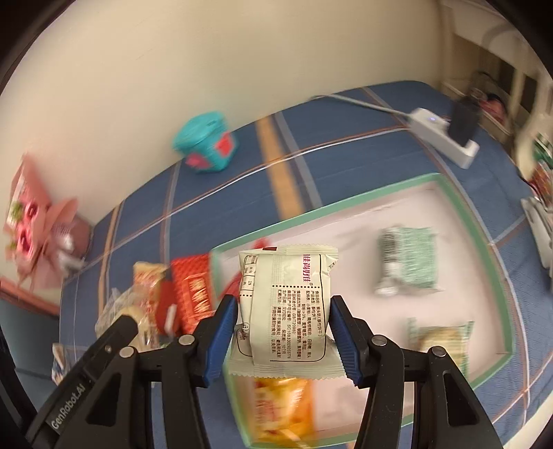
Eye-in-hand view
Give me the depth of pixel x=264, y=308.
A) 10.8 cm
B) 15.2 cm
A) 10.8 cm
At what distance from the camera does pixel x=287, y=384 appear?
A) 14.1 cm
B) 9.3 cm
A) 14.1 cm
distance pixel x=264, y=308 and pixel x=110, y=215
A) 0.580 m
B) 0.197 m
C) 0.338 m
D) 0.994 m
A) 0.580 m
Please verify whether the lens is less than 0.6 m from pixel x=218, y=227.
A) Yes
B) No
A) Yes
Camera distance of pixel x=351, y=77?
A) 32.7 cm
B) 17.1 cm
A) 32.7 cm
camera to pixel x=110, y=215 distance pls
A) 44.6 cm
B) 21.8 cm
A) 44.6 cm
